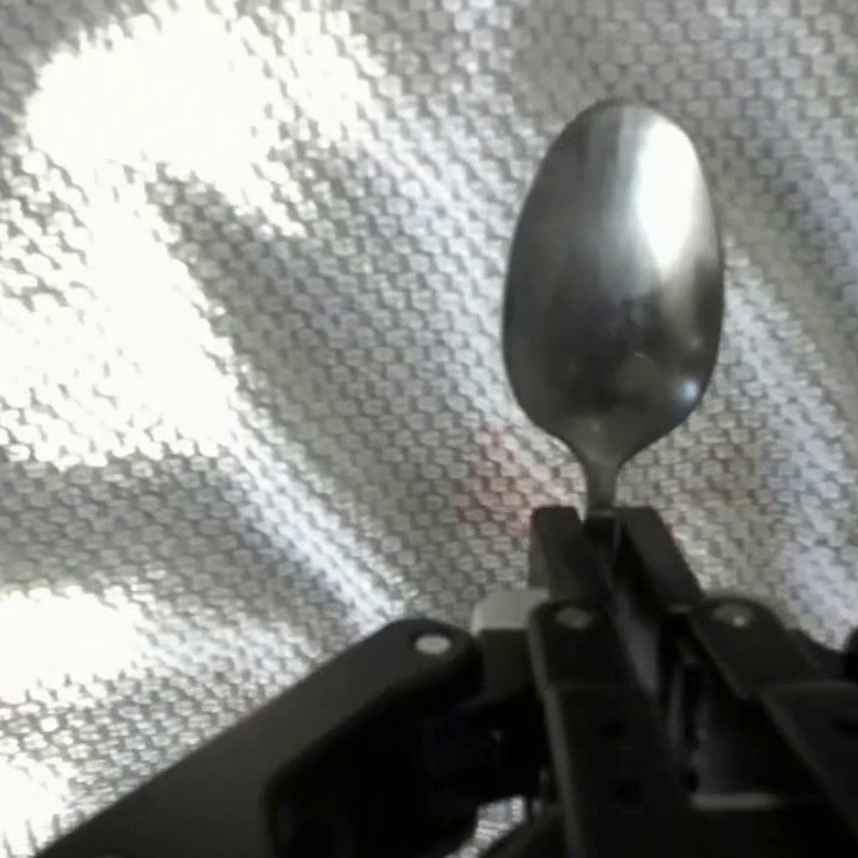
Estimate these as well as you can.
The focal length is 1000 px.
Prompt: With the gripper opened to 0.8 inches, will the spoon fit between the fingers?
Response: no

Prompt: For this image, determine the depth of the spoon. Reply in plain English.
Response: Its depth is about 6.0 inches.

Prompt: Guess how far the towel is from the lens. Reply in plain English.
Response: 7.7 inches from the camera.

